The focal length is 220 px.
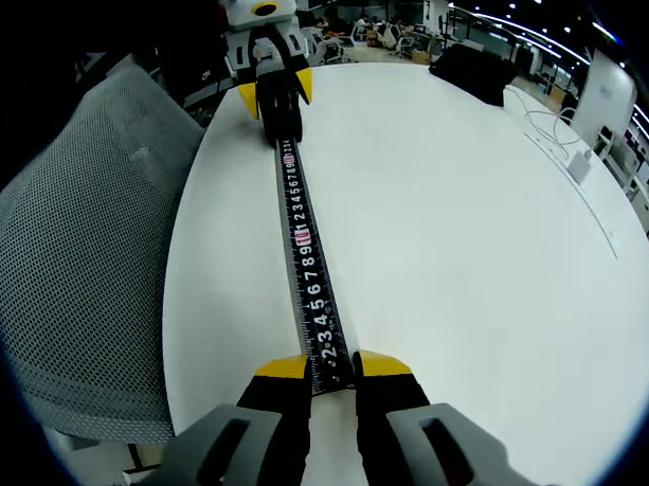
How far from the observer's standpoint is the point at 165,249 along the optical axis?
19.8 centimetres

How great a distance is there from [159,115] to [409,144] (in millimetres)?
357

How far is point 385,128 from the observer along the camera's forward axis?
0.258 meters

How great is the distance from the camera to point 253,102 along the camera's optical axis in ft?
0.715

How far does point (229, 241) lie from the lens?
180mm

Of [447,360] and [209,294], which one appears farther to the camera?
[209,294]

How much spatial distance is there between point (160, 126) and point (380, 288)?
0.357 metres

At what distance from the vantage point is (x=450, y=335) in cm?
12.4

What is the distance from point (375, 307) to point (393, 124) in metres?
0.245

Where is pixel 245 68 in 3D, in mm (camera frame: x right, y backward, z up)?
(-93, -193, 205)

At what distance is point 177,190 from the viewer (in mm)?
241

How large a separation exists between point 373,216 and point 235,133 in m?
0.249

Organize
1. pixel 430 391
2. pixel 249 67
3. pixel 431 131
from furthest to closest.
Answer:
1. pixel 431 131
2. pixel 249 67
3. pixel 430 391

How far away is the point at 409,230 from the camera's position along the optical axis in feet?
0.562

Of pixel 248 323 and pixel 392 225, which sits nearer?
pixel 248 323

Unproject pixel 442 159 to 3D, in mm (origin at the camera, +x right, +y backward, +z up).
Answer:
(133, -220, 96)

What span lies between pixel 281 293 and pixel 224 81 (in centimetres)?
113.4

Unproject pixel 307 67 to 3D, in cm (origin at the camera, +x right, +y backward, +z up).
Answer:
(-2.1, -21.1, 21.3)

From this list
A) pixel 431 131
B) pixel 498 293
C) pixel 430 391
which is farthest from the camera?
pixel 431 131

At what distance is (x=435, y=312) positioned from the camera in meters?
0.134

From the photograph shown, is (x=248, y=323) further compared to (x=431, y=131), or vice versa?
(x=431, y=131)

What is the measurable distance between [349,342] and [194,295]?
0.125 m

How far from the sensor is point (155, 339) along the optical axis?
138 millimetres
